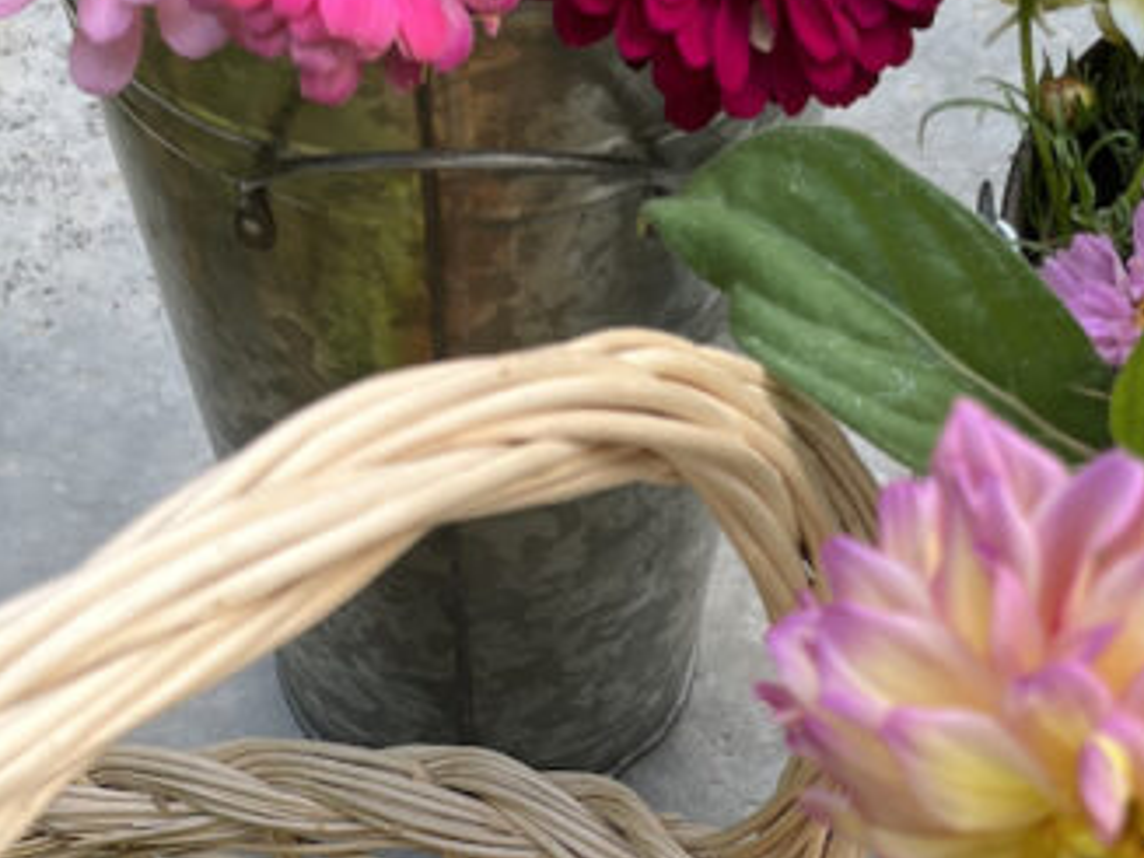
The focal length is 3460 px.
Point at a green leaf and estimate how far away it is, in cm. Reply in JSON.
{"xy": [879, 292], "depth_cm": 64.8}
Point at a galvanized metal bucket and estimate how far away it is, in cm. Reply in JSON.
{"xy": [460, 229], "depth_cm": 75.3}
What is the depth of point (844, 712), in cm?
49.4
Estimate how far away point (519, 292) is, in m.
0.778
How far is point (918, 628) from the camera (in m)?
0.496
